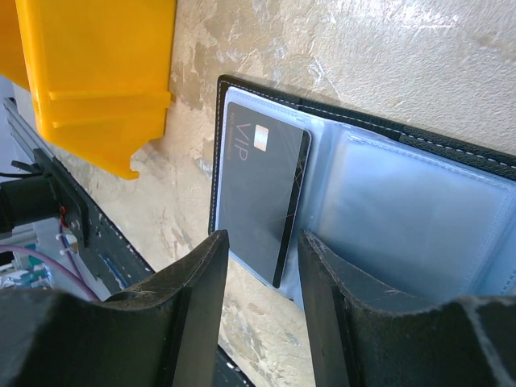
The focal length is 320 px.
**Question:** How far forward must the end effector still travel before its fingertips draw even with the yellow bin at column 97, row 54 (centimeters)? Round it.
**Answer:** 8 cm.

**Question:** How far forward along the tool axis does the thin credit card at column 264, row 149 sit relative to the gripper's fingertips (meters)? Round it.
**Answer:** 0.03 m.

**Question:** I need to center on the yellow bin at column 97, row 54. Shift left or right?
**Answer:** Left.

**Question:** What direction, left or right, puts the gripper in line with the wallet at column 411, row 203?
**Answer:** Right.

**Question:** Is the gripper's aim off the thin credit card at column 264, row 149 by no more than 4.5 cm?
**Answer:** Yes.

